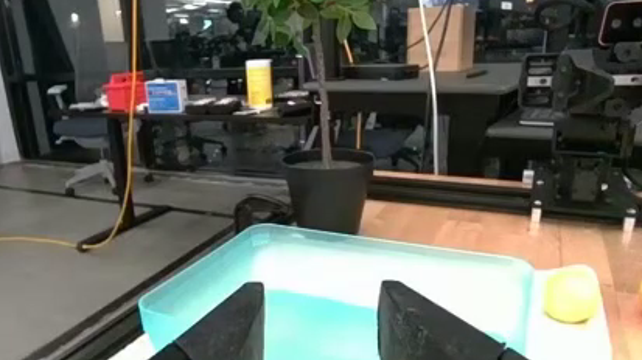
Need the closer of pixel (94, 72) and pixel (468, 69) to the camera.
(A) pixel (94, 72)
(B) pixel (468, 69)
B

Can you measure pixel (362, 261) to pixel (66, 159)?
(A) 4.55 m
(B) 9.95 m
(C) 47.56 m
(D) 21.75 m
A

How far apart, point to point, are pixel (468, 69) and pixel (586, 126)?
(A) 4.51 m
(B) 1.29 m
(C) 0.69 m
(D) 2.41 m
C

